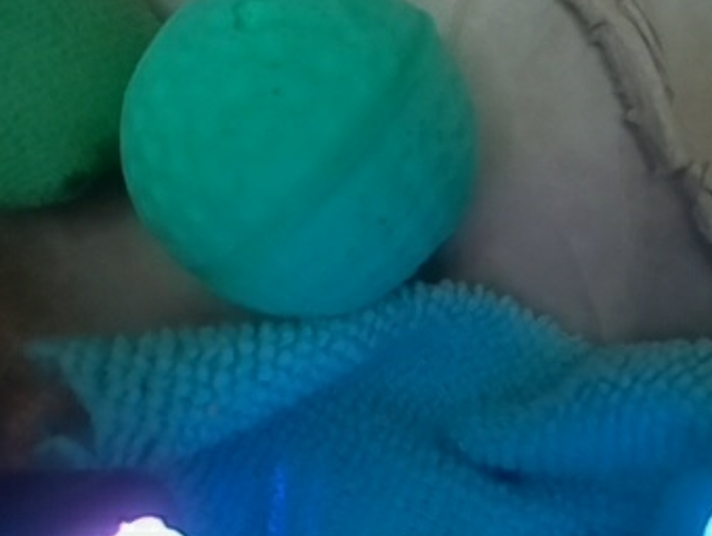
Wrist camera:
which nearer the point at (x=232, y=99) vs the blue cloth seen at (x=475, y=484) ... The point at (x=232, y=99)
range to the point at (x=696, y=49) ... 107 millimetres
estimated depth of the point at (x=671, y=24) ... 106 millimetres
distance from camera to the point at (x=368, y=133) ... 82 millimetres
